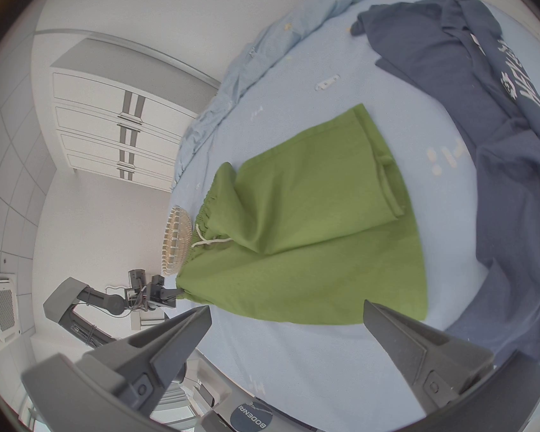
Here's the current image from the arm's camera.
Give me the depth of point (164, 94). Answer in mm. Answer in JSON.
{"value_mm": 1018}
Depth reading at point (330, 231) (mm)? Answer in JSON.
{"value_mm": 173}
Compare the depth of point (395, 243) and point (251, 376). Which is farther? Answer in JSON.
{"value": "point (251, 376)"}
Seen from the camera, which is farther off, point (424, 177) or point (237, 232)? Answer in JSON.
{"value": "point (237, 232)"}
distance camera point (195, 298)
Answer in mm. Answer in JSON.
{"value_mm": 356}
